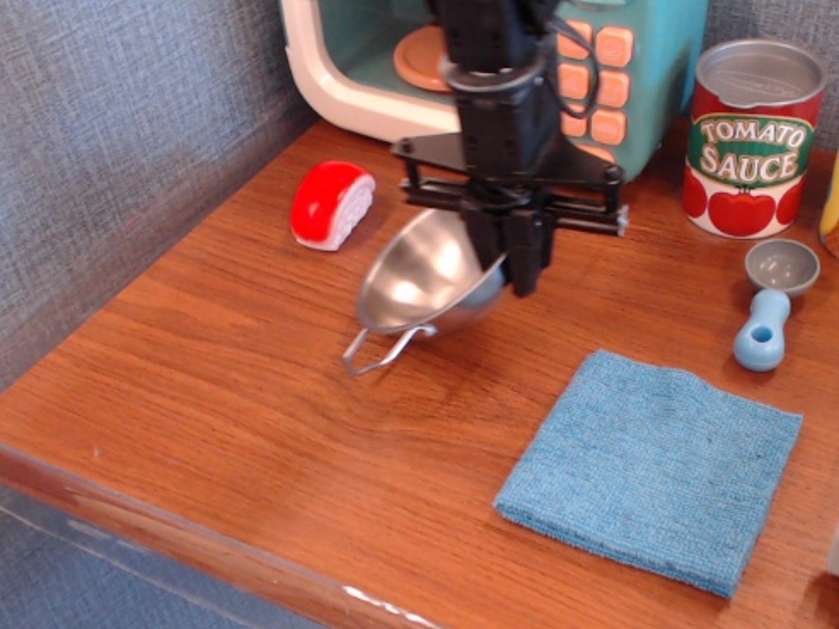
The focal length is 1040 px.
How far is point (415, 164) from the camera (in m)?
0.45
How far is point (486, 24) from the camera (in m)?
0.38
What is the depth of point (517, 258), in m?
0.46
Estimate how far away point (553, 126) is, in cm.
44.1
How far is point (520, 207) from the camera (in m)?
0.43
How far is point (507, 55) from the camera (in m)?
0.39
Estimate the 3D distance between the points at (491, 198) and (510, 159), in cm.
3.0
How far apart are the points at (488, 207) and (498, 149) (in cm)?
3.2
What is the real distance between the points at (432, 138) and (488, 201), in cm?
3.8
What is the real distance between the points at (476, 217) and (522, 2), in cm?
9.4
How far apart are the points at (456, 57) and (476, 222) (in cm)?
7.6
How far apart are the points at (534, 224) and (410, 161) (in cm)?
6.4
